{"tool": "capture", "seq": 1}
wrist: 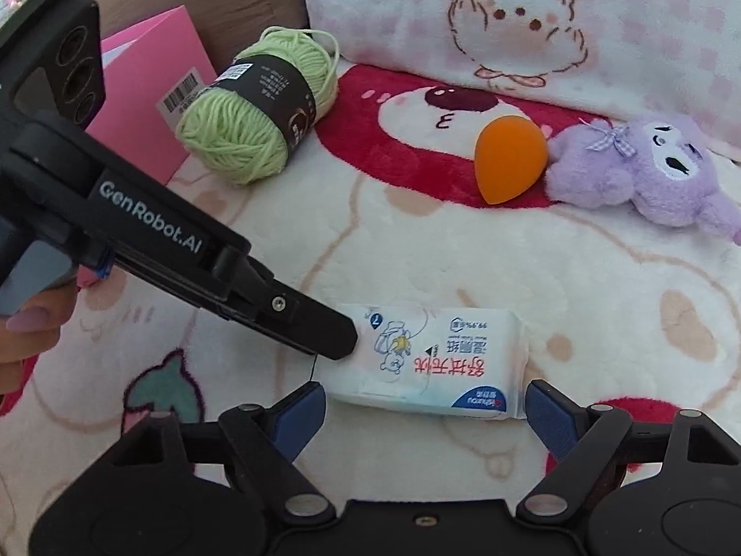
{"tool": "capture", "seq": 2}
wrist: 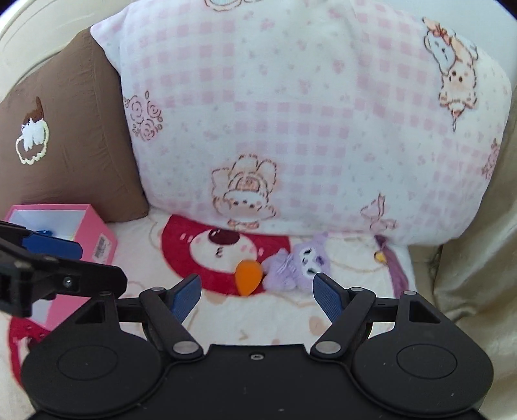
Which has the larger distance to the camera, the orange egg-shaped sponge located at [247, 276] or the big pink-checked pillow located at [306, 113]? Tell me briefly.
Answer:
the orange egg-shaped sponge
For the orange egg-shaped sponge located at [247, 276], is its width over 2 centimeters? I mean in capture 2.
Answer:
yes
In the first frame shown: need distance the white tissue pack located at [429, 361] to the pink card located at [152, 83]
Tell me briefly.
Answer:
Roughly 28.0 centimeters in a straight line.
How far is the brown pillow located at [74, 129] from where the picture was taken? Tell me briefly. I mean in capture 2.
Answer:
Approximately 28.1 centimeters.
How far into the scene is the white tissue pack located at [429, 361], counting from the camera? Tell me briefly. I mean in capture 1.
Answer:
About 13.9 centimeters.
